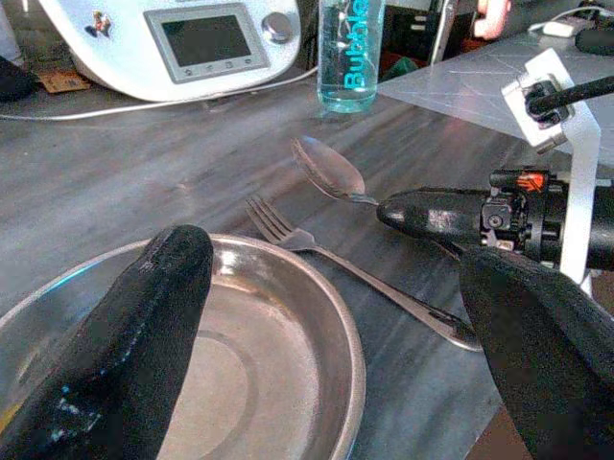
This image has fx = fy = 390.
(1) What distance separates point x=203, y=37 from the camera? Measure in centimeters.
Solution: It's about 43.1 cm away.
(2) What distance separates point x=417, y=34 from the camera? Measure in centimeters.
Solution: It's about 63.4 cm away.
(3) What distance separates point x=490, y=237 from the camera? Measure in centimeters.
Solution: It's about 19.8 cm away.
(4) What distance separates point x=129, y=47 from the camera? Measure in centimeters.
Solution: It's about 39.0 cm away.
(5) What distance separates point x=428, y=415 from the camera? Measure in centimeters.
Solution: It's about 16.7 cm away.
(6) What distance separates point x=572, y=345 from the camera? Measure in centimeters.
Solution: It's about 6.2 cm away.
(7) I'm checking: point x=350, y=57 further than 17 cm from the camera?
Solution: Yep.
(8) Based on this photo, what's the distance between point x=203, y=37 and point x=129, y=47? Measure in centimeters.
Solution: My estimate is 8.2 cm.
